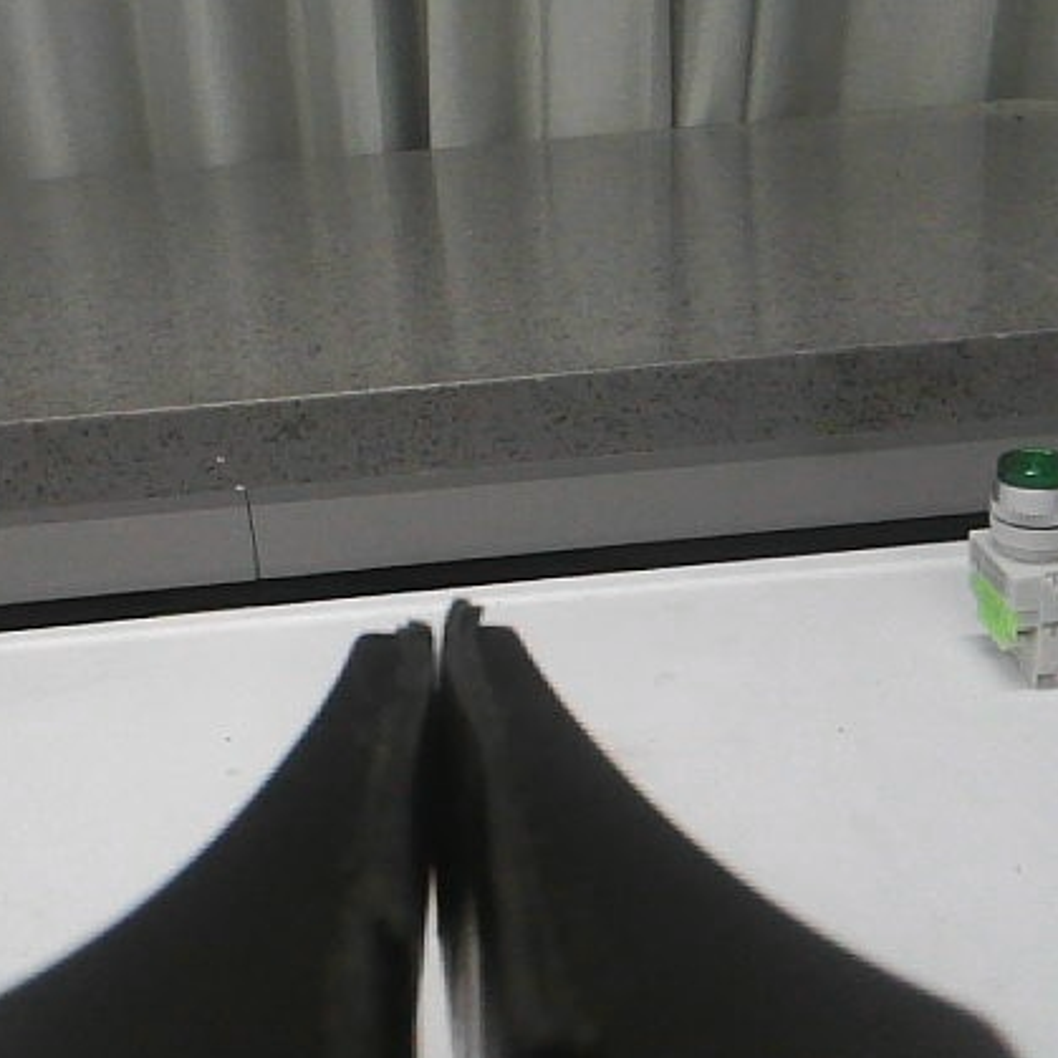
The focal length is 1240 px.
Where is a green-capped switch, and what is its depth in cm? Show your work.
Position in the image: (1031, 607)
Edge pixels: (1007, 452), (1056, 679)
Span in the image = √((1056 - 1007)² + (679 - 452)²) = 232 px
Physical span ≈ 8.3 cm
Distance = focal length · physical span / span in the image = 1240 · 8.3 / 232 = 44.4 cm
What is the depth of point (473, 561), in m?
0.555
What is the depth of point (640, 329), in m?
0.557
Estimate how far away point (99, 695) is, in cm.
48.9
